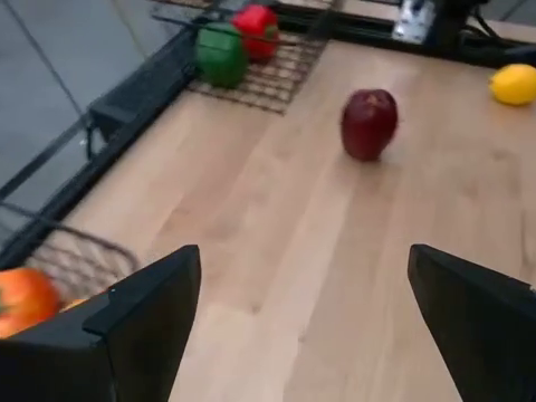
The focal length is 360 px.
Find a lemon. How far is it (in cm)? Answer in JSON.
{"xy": [517, 83], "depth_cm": 51.1}
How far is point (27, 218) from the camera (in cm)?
39.3
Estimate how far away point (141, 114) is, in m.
0.510
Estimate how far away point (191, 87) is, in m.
0.574
